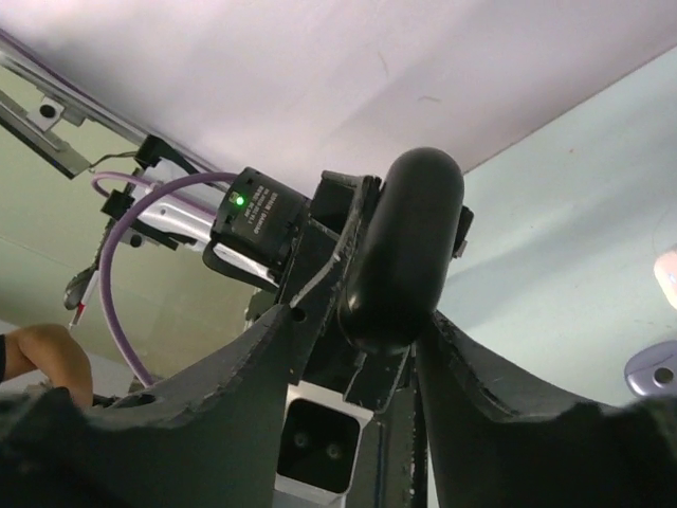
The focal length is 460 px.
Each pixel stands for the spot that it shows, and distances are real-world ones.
Input: Any idea how far the point at (180, 347) is from the point at (240, 103)?
Output: 148.4 cm
Input: How far is the point at (617, 375) from me, looking through this camera?
Output: 42.1 cm
Input: Which is further into the scene, the point at (180, 347) or the point at (505, 170)?
Output: The point at (180, 347)
Input: Between the point at (617, 375) and the point at (505, 170), how far is it?
Output: 35.8 cm
Input: The point at (254, 189) — depth?
Output: 30.0 cm
Input: Distance of the point at (489, 46) from the lens?
Output: 64.4 cm
Input: Quick sanity check: the point at (663, 87) more than 35 cm out from the camera?
Output: Yep
